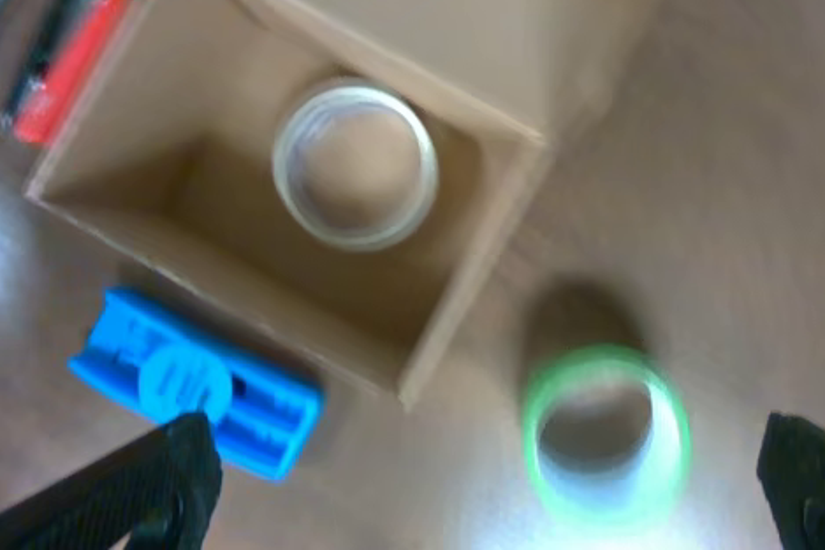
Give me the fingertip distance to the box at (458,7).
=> 225 millimeters from the fingertips.
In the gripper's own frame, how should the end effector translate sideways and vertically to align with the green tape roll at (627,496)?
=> Move 75 millimeters to the right and 201 millimeters down.
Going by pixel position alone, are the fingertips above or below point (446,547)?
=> The fingertips appear above point (446,547) in the picture.
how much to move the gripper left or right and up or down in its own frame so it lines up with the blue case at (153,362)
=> The alignment correction needed for the blue case at (153,362) in the gripper's frame is 198 millimeters to the left and 134 millimeters down.
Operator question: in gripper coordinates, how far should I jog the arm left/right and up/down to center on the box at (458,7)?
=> To line the gripper up with the box at (458,7) in its own frame, it should move 19 millimeters to the left and 56 millimeters up.
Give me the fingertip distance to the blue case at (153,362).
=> 307 millimeters from the fingertips.
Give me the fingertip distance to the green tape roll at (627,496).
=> 268 millimeters from the fingertips.
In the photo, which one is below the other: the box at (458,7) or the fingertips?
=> In the photo, the fingertips are below the box at (458,7).
